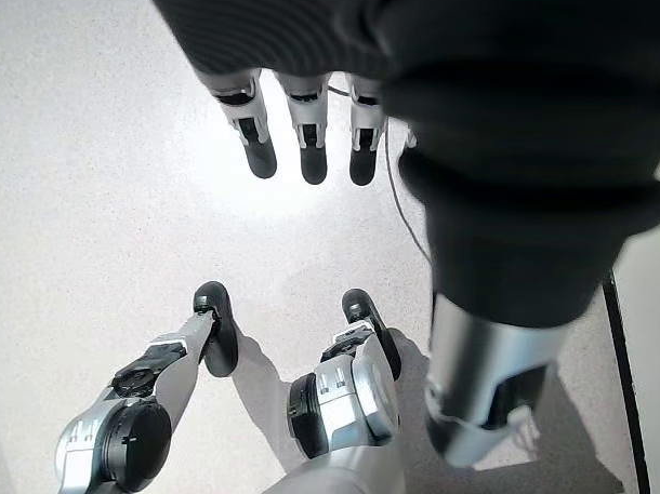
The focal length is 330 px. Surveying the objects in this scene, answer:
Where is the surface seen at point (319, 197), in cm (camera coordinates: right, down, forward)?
(-2.2, -9.9, 67.3)

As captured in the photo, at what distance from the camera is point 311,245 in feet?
2.202

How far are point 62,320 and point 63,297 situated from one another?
5.1 cm

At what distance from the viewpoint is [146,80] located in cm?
72.7

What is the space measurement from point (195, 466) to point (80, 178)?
26.13 inches

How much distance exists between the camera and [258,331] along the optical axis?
0.678 m

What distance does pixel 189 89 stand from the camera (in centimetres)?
71.4

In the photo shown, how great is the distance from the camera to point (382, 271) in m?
0.651

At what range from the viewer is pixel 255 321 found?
679 millimetres

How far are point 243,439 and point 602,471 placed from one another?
2.199 feet

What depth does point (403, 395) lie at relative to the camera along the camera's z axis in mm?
637

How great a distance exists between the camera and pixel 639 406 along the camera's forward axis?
583mm

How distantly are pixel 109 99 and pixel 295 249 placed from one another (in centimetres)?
50.8

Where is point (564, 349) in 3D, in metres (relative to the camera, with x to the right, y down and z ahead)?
(0.425, 0.188, 0.607)
